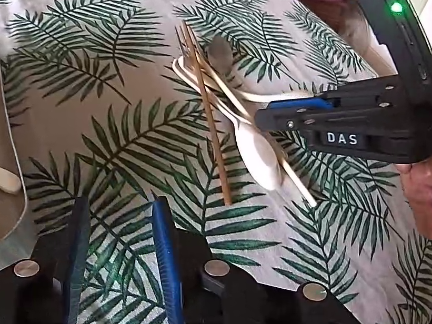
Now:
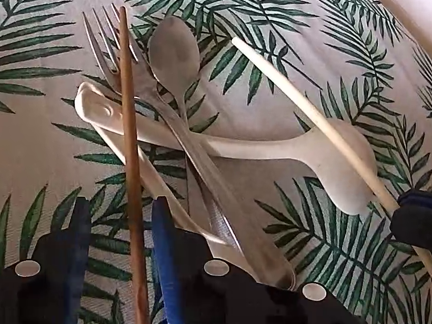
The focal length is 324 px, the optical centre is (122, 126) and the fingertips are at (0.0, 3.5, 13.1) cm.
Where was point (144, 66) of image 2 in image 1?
[204, 58]
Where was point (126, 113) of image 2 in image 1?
[198, 75]
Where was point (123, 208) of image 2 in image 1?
[200, 111]
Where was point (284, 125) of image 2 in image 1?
[277, 94]
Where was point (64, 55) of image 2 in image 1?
[161, 47]
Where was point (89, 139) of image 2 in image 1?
[180, 83]
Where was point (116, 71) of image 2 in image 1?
[190, 57]
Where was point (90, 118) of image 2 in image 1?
[183, 71]
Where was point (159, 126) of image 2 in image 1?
[215, 82]
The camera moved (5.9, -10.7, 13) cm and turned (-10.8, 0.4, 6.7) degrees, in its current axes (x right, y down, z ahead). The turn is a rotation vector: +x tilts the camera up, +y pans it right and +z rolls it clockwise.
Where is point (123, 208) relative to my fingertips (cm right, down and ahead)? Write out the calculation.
Same point in image 1: (200, 111)
Lens distortion: small
Without the rotation = (200, 111) rotated by (10.8, -0.4, -6.7) degrees = (194, 39)
Disparity in y = 39 - 208 = -169 px
Pixels from centre = 39 - 126 = -87 px
Depth = (focal length * move down - pixels from centre * move ahead) / disparity = (324 * (-10.7) - (-87) * 13) / (-169) = (-3466.8 - (-1131)) / (-169) = -2335.8 / (-169) = 13.8 cm
Right of the camera = (x - centre x) * depth / focal length = (123 - 122) * 13.8 / 324 = 0.0 cm
Down from the camera = (y - centre y) * depth / focal length = (208 - 126) * 13.8 / 324 = 3.5 cm
From the fingertips = (right, down, depth) - fingertips = (0.0, 3.5, 13.8) - (0.0, 3.5, 13.1) = (0.0, 0.0, 0.7) cm
Between the fingers? maybe
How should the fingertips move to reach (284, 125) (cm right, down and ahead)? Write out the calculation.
Same point in image 1: (277, 94)
Lens distortion: too large to triangulate
Depth: about 16.4 cm
Right of the camera: about 9.0 cm
Down from the camera: about 0.0 cm
From the fingertips = (right, down, depth) - fingertips = (9.0, 0.0, 16.4) - (0.0, 3.5, 13.1) = (9.0, -3.5, 3.3) cm
Between the fingers? no
